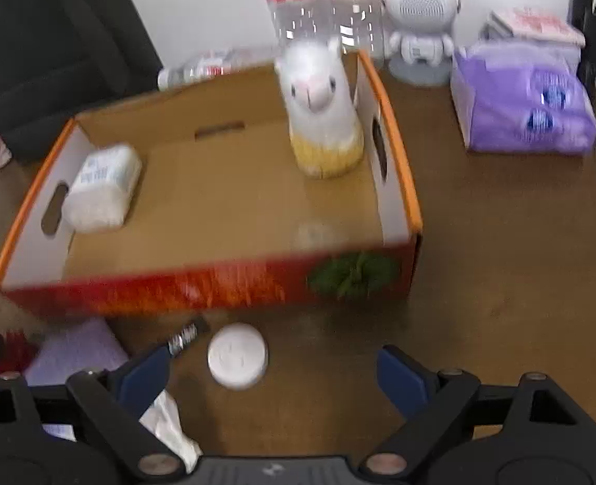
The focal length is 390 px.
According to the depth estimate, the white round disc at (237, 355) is 10 in from the camera.
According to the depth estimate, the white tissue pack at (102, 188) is 13 in from the camera.
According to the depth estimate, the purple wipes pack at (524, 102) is 11 in from the camera.
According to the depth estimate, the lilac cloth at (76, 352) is 9 in from the camera.
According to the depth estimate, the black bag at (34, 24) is 12 in from the camera.
